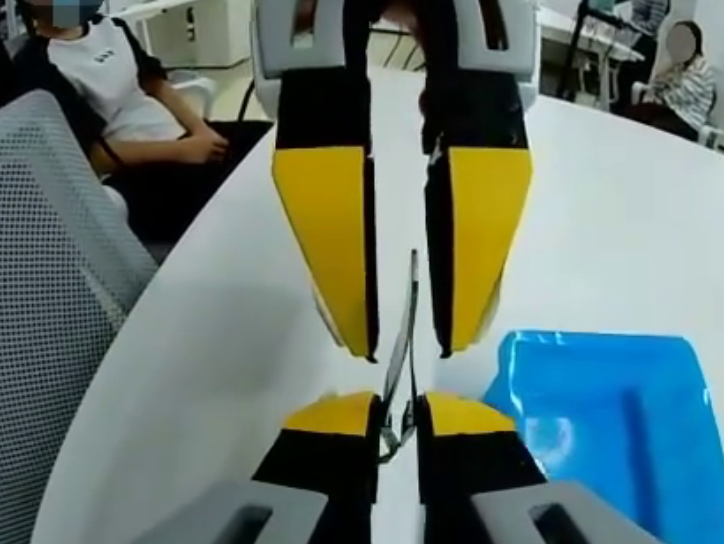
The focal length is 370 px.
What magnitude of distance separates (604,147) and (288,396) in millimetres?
506

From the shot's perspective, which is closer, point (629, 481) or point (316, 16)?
point (316, 16)

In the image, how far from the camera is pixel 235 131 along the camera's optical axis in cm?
81.4

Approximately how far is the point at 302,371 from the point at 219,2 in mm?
3406

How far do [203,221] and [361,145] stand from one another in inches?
9.69

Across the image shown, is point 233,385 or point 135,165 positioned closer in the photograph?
point 233,385

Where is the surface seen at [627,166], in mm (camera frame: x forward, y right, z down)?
(391, 353, -132)

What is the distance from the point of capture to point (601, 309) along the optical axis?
0.767 ft

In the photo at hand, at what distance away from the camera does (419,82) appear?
535 millimetres

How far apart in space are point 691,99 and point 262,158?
2.139 m

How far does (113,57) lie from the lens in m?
0.597

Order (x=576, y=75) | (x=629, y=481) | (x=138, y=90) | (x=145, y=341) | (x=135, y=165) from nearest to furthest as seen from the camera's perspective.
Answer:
(x=629, y=481) → (x=145, y=341) → (x=135, y=165) → (x=138, y=90) → (x=576, y=75)

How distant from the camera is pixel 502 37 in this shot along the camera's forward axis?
79mm

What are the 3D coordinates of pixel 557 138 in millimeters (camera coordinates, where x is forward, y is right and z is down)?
(424, 259, -174)

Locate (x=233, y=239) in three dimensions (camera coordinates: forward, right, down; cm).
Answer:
(27.3, -9.8, -2.3)

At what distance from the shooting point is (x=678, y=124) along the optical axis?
1296mm

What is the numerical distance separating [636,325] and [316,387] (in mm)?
229

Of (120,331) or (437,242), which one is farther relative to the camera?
(120,331)

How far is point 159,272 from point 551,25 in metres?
2.178

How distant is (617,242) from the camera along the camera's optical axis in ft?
0.937

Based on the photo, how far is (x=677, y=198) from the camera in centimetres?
34.6

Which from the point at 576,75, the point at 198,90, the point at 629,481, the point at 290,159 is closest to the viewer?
the point at 290,159

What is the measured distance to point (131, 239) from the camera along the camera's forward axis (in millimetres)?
236
